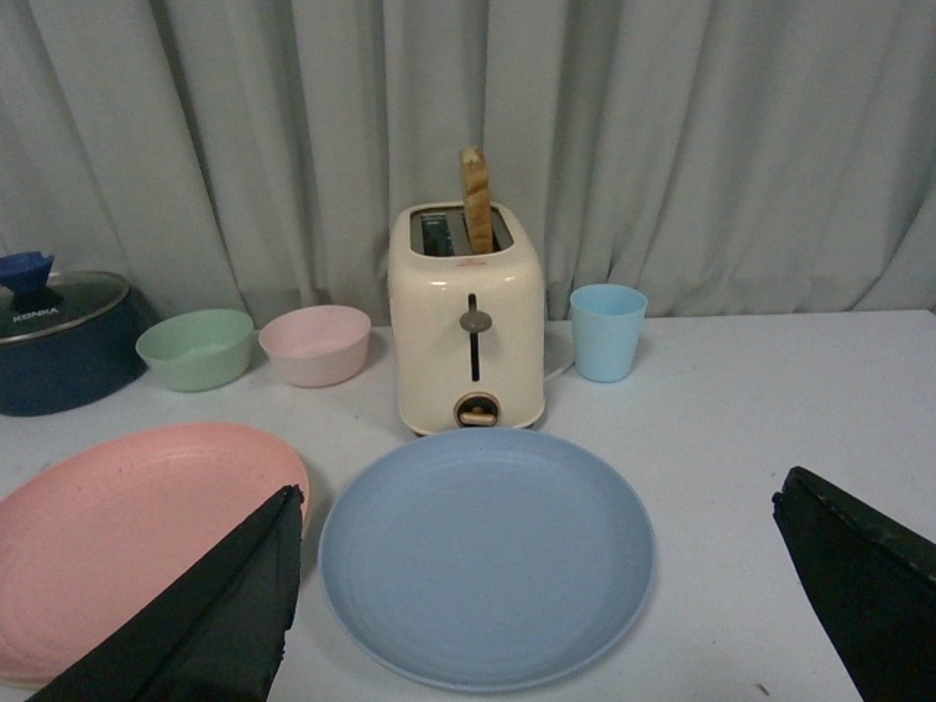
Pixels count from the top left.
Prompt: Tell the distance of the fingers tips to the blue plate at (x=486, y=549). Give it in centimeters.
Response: about 33.2cm

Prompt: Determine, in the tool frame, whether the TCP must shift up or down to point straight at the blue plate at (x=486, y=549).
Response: down

